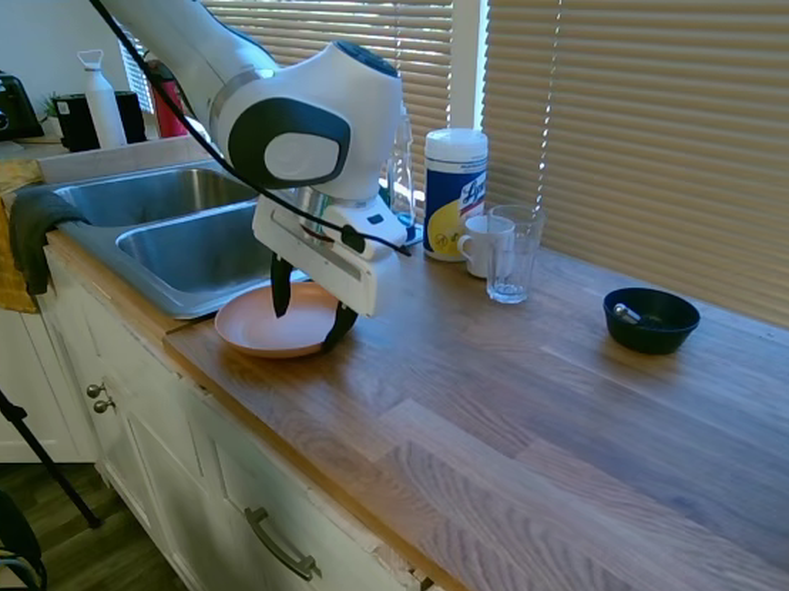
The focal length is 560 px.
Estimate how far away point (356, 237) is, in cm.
56.9
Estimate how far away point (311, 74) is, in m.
0.48
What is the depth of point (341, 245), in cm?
59.1
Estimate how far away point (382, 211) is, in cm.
60.2
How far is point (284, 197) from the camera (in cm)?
63.0
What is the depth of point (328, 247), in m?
0.62
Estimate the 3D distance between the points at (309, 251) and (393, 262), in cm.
10.4
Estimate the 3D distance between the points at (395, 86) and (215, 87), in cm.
15.8
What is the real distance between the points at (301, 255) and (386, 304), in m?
0.12
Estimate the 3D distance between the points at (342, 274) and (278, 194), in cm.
11.8
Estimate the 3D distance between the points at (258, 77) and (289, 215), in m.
0.18
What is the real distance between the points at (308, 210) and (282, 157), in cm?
9.9
